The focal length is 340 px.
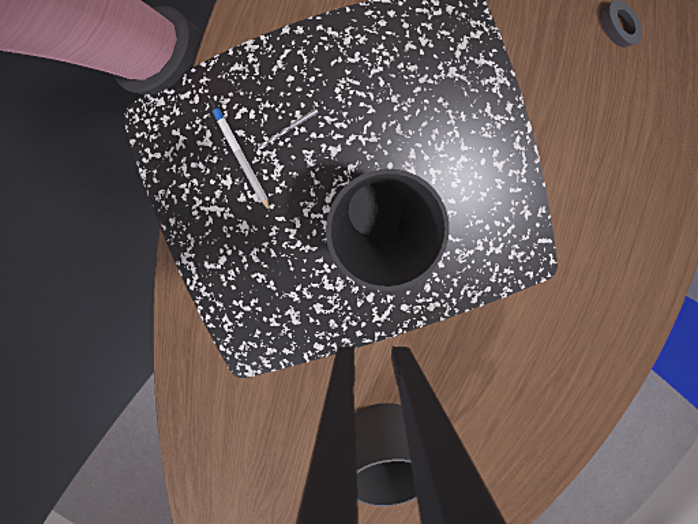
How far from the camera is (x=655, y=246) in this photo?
0.307 meters

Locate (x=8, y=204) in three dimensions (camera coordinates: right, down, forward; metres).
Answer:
(-0.497, -0.085, 0.303)

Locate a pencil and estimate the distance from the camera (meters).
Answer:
(237, 152), 0.272 meters

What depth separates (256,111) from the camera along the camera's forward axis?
268mm

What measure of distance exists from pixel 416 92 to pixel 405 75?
18 millimetres

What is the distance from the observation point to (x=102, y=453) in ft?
5.505

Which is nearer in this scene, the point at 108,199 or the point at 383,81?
the point at 383,81

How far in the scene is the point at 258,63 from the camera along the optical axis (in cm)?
25.5

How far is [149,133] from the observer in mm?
269

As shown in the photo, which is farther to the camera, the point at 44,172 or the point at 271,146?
the point at 44,172

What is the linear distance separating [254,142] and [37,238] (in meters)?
0.450

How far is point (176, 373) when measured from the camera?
0.346 metres

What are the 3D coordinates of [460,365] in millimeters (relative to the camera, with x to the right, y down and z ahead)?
(123, 113, 344)

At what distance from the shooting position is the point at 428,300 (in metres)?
0.321

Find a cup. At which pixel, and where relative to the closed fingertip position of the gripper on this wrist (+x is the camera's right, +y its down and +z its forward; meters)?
(387,229), offset (0.026, -0.060, 0.181)

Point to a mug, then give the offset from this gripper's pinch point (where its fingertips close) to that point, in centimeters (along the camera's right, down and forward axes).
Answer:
[383,446], offset (2.6, 14.8, 17.6)

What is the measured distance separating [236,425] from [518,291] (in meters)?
0.365

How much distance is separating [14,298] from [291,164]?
0.512 meters

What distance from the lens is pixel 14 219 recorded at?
321 millimetres

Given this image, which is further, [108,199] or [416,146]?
[108,199]
